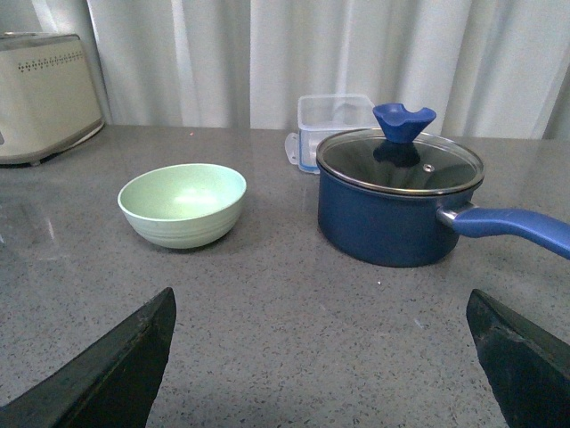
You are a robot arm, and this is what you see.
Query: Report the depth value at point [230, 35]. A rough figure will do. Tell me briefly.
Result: Along the camera's viewing axis, point [230, 35] is 687 millimeters out.
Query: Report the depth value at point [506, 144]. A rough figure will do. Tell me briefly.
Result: Along the camera's viewing axis, point [506, 144] is 679 millimeters out.
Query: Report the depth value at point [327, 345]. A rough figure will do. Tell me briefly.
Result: Along the camera's viewing axis, point [327, 345] is 275 millimeters out.
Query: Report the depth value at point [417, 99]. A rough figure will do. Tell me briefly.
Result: Along the camera's viewing axis, point [417, 99] is 691 millimeters out.
